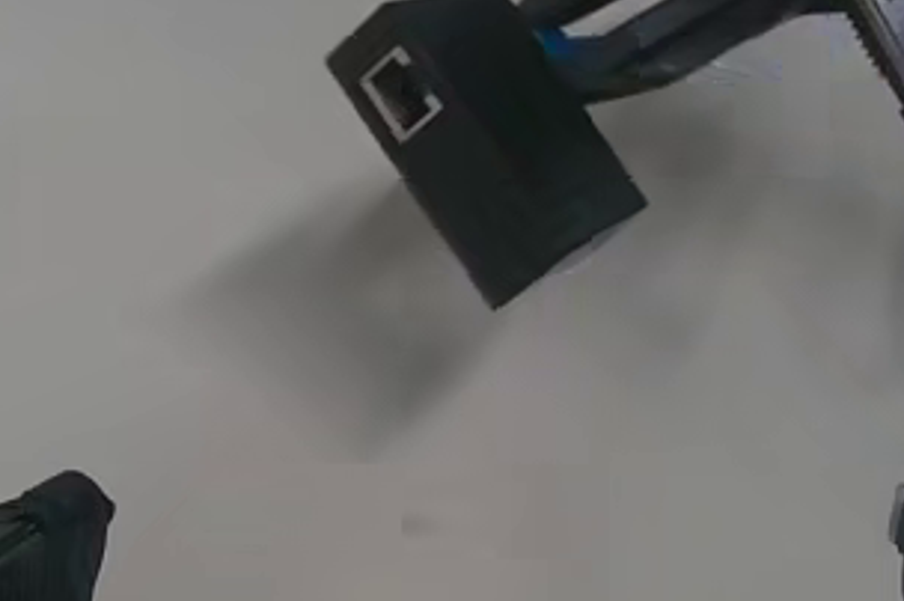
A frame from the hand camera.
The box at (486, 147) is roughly 57 mm across.
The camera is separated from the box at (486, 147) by 219 mm.
